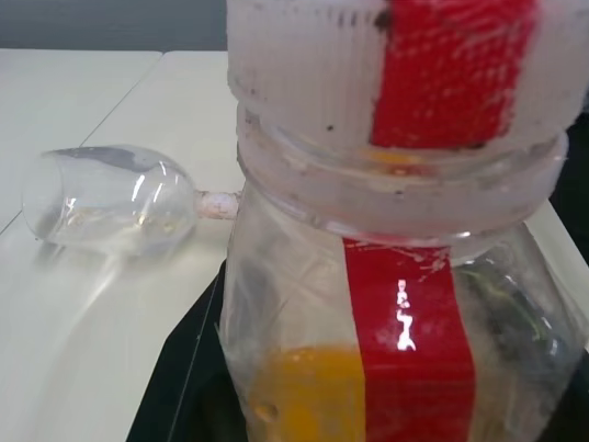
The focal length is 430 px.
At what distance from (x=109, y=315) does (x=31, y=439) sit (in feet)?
0.23

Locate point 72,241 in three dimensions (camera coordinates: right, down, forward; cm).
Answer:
(-14.9, 1.4, 29.7)

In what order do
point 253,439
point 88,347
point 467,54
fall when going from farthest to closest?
1. point 88,347
2. point 467,54
3. point 253,439

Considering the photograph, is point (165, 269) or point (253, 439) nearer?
point (253, 439)

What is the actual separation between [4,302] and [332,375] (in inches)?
11.01

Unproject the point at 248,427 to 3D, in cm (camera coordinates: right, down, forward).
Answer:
(-0.7, 3.1, 6.6)

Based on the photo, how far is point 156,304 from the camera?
0.26 meters

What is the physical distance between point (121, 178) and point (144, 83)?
29.5 cm

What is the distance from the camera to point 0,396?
0.741 feet

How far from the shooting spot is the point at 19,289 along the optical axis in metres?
0.28

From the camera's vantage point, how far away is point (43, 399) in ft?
0.73

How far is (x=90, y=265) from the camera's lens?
0.955ft

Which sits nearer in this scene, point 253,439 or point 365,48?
point 253,439

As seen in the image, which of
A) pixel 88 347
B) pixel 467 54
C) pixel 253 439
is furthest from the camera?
pixel 88 347

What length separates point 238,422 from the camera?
66 millimetres

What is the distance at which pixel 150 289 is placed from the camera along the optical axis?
10.77 inches

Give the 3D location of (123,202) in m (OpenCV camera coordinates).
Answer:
(-0.111, -0.012, 0.286)

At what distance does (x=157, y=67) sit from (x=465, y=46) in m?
0.55

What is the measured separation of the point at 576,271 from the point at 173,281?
0.851ft

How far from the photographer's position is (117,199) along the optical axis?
286 millimetres

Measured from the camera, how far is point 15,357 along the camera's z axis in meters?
0.24

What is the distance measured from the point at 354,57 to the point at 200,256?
0.21m

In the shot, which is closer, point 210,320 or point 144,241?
point 210,320
